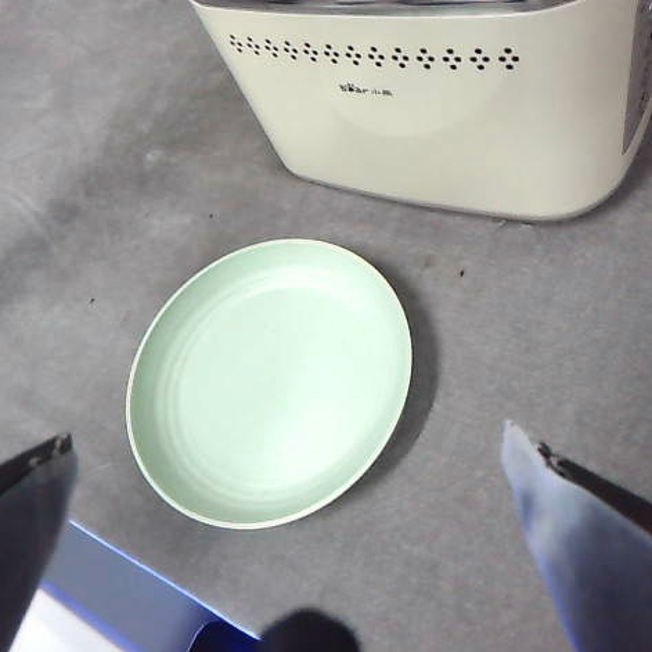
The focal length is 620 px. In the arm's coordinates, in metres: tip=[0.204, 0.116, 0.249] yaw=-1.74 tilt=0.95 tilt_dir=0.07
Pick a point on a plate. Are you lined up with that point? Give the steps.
Plate: at (269, 381)
Spot straight below the gripper: (439, 604)
Error right in the picture ≈ -0.096 m
Error up in the picture ≈ 0.139 m
Picture right, in the arm's axes = (cos(yaw), sin(yaw)) = (cos(-1.74), sin(-1.74)) = (-0.168, -0.986)
Picture up, in the arm's axes = (-sin(yaw), cos(yaw)) = (0.986, -0.168)
Move = error right × picture right + error up × picture up = -0.096 × (-0.168, -0.986) + 0.139 × (0.986, -0.168) = (0.153, 0.071) m
Target = tip + move = (0.204, 0.116) + (0.153, 0.071) = (0.357, 0.187) m
Length of the move = √(0.153² + 0.071²) = 0.169 m
Lined up (within 0.02 m)? 0.169 ≥ 0.02, so no
